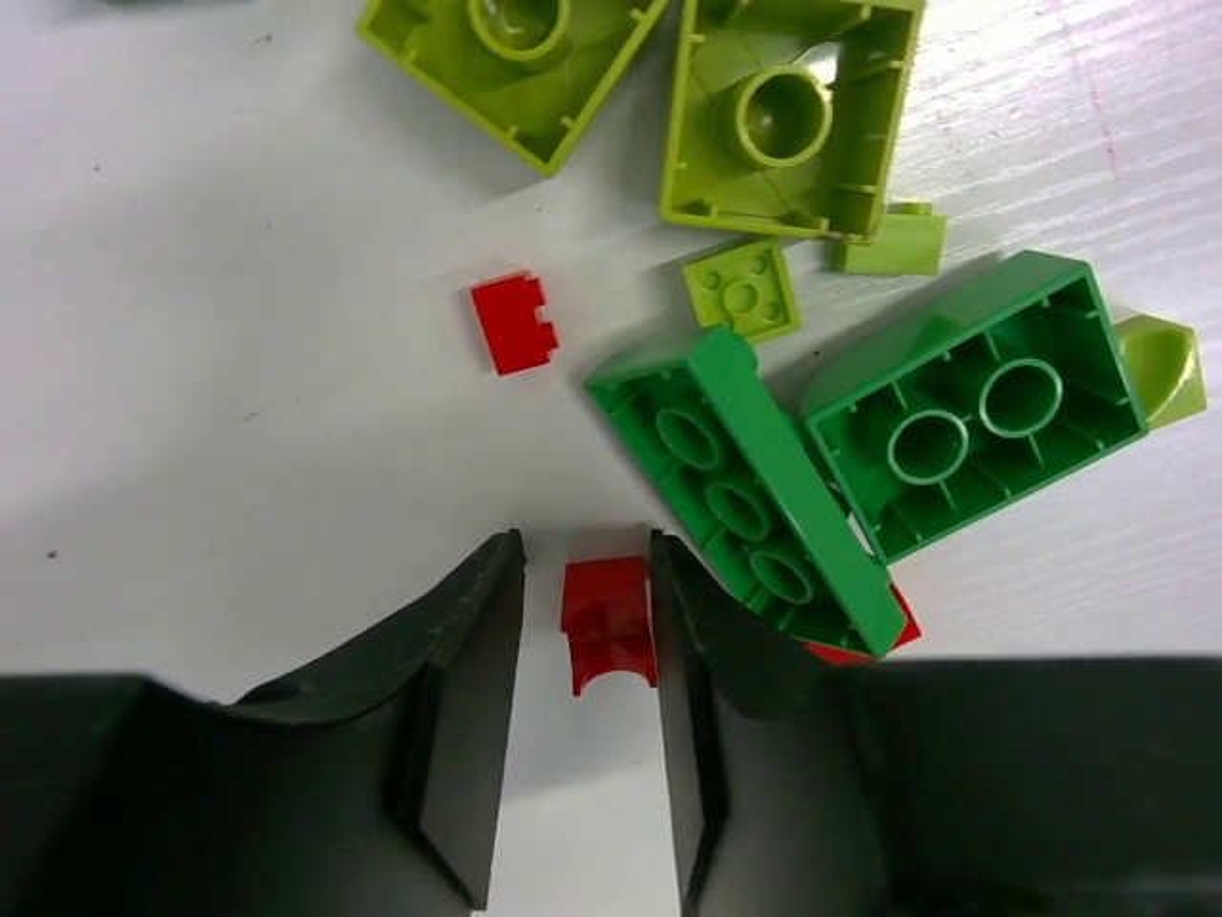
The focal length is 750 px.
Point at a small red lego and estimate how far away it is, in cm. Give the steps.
Location: (520, 339)
Edges: (502, 277), (528, 367)
Size in the image = √((528 - 502)² + (367 - 277)²) = 94 px
Actual size ≈ 1.6 cm
Distance from the camera = focal length × actual size / size in the image = 750 × 1.6 / 94 = 12.8 cm
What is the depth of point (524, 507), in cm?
14.8
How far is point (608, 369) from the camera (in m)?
0.129
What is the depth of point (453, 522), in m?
0.149
